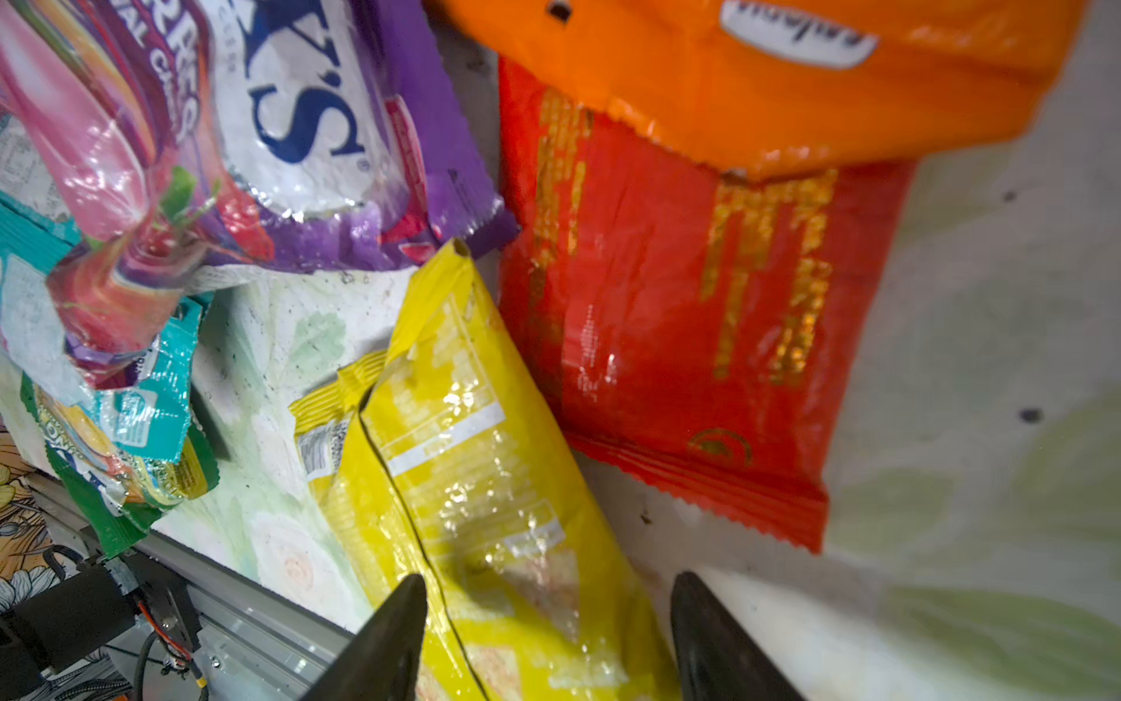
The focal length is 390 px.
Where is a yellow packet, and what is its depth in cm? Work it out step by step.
Pixel: (550, 611)
Opposite edges: (420, 543), (576, 465)
Size in the image = √((576 - 420)² + (543 - 465)²) = 174 px
True size ≈ 4.4 cm
Depth = focal length × true size / size in the image = 390 × 4.4 / 174 = 9.9 cm
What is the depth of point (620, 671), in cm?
8.8
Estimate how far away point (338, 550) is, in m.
0.19
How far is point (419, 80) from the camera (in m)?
0.09
